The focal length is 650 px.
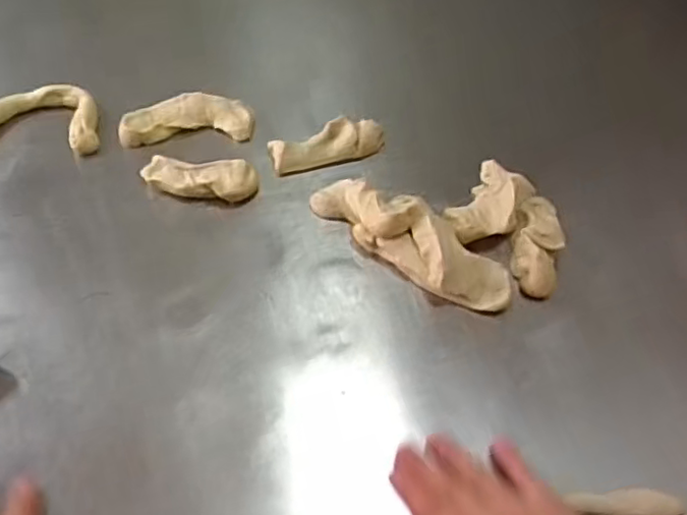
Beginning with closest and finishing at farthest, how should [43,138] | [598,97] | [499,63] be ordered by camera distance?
1. [43,138]
2. [598,97]
3. [499,63]

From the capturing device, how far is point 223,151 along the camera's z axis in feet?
2.34

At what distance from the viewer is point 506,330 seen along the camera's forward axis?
1.973 ft

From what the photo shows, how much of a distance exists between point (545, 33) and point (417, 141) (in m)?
0.82

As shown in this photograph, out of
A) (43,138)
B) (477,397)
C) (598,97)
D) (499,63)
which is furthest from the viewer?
(499,63)

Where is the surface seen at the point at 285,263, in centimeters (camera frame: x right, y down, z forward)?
(-5.6, 0.5, 62.9)

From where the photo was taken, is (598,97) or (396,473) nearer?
(396,473)

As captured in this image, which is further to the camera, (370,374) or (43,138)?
(43,138)

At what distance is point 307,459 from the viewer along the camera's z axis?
1.723 feet

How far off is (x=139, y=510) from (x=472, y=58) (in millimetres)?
2231

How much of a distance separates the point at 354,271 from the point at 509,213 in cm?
15.9

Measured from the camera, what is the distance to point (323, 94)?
772mm

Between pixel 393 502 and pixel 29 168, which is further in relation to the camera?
pixel 29 168

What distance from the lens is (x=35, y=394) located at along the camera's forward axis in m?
0.54

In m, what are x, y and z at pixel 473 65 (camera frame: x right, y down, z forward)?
(0.478, -0.706, 2.436)

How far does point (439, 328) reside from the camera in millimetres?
598

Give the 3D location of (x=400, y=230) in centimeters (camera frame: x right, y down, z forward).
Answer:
(5.3, -2.5, 61.8)

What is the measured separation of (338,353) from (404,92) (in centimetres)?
223.0

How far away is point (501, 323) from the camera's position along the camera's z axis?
1.978ft

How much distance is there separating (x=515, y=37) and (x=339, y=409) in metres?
1.95

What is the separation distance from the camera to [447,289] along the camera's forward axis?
60.0cm

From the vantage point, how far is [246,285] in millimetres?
609

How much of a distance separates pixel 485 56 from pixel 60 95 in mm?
1911
